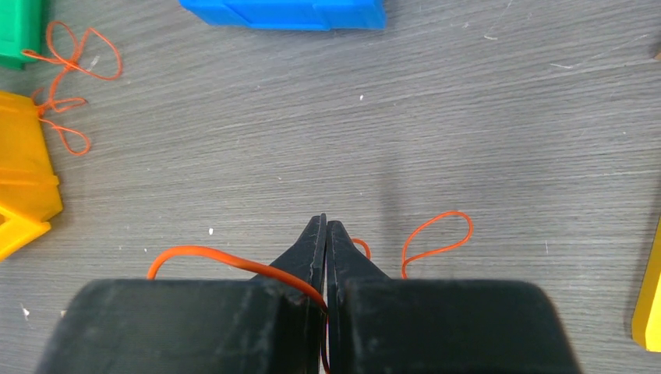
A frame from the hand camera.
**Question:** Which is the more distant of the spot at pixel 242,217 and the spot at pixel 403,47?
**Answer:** the spot at pixel 242,217

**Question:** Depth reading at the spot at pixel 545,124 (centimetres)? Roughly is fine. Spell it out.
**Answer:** twenty-one centimetres

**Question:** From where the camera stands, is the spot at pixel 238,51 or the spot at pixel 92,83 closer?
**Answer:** the spot at pixel 238,51

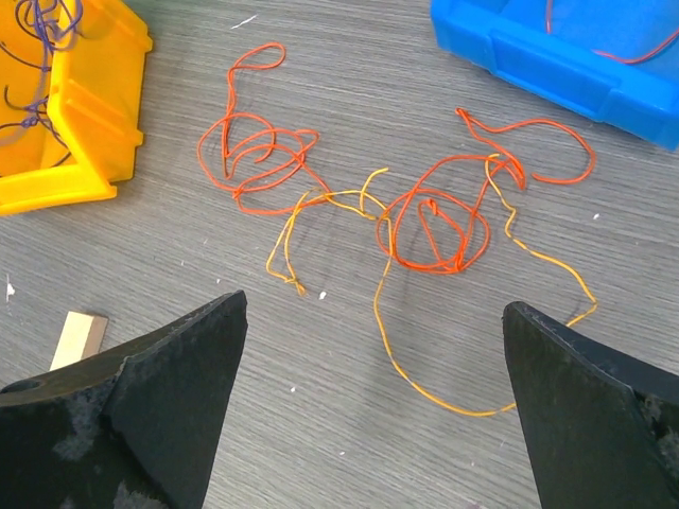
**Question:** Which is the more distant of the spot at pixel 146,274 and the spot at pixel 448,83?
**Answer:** the spot at pixel 146,274

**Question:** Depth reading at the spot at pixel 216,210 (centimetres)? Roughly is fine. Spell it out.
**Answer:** thirty-five centimetres

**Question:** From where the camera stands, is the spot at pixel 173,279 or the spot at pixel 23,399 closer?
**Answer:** the spot at pixel 23,399

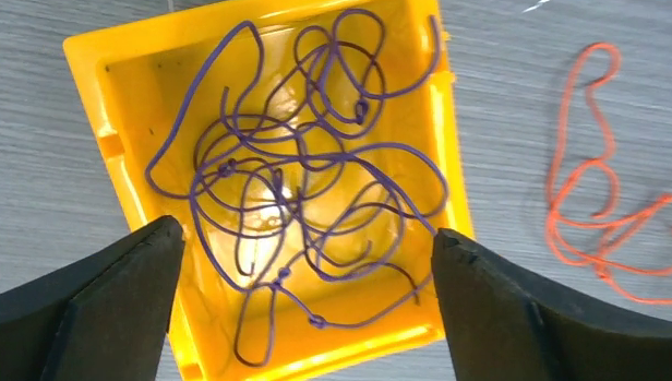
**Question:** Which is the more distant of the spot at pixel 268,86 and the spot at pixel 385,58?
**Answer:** the spot at pixel 268,86

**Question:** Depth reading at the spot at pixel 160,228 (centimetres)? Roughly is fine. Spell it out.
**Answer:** thirteen centimetres

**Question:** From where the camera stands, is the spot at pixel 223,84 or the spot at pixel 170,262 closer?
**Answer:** the spot at pixel 170,262

